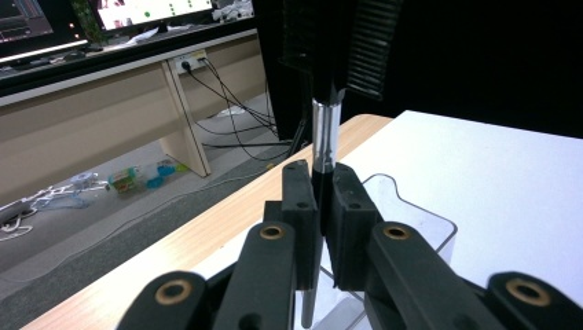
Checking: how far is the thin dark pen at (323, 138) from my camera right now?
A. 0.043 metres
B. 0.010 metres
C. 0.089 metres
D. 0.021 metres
C.

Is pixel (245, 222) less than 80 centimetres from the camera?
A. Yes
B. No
A.

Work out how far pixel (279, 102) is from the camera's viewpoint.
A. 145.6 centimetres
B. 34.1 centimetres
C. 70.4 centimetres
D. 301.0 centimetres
A.

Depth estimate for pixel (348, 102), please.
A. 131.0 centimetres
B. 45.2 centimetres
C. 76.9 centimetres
A.

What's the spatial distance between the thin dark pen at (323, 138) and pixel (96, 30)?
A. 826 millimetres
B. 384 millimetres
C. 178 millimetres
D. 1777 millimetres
D.

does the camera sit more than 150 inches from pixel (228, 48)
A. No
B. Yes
A.

